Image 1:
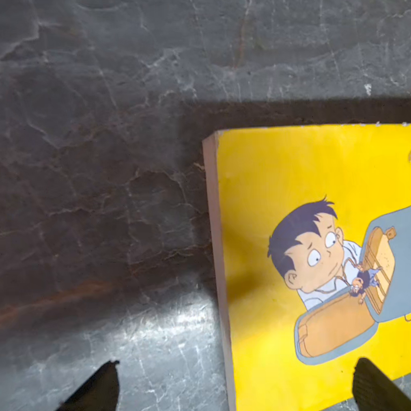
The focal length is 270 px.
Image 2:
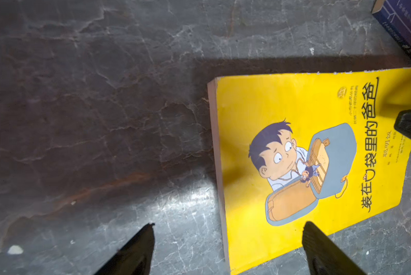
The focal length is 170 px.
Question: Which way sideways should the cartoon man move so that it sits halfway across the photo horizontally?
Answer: left

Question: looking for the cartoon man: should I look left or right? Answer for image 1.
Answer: right

